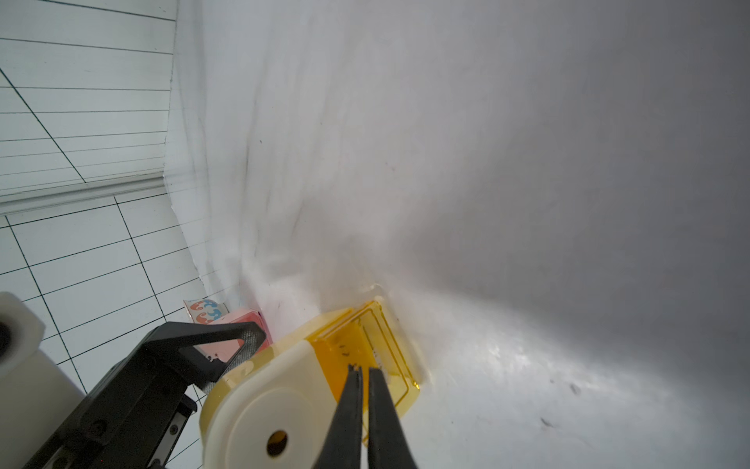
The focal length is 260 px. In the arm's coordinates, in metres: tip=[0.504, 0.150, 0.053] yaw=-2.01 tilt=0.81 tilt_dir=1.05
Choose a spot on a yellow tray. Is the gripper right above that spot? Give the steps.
Yellow tray: pixel (386, 337)
Where the gripper would land: (423, 335)
Gap right in the image ≈ -0.017 m
Gap up in the image ≈ -0.010 m
Image right, in the arm's axes = (cos(yaw), sin(yaw)) = (cos(-2.01), sin(-2.01)) = (-0.425, -0.905)
Image up, in the arm's axes = (-sin(yaw), cos(yaw)) = (0.905, -0.425)
Move = gap right · image right + gap up · image up = -0.017 · (-0.425, -0.905) + (-0.010) · (0.905, -0.425) = (-0.002, 0.020) m
New position = tip + move = (0.504, 0.150) + (-0.002, 0.020) = (0.502, 0.170) m
Length of the move = √((-0.002)² + 0.020²) = 0.02010 m
Lined up (within 0.02 m)? 0.02010 ≥ 0.02, so no
